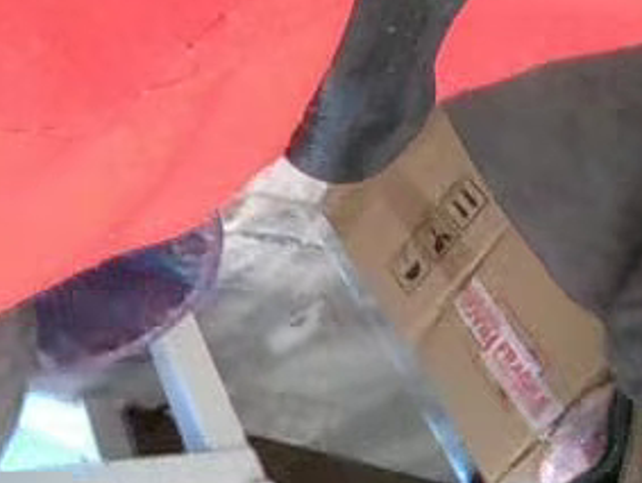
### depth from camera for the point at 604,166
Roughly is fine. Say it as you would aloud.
Seventy centimetres

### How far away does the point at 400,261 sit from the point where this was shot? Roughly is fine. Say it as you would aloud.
One hundred eleven centimetres

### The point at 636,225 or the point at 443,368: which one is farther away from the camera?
The point at 443,368

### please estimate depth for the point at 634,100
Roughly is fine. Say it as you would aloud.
Sixty-nine centimetres

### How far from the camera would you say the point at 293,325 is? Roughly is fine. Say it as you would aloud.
One hundred forty-two centimetres

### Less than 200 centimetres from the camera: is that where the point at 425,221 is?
Yep

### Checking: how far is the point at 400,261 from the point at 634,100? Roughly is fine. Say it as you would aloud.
Forty-six centimetres

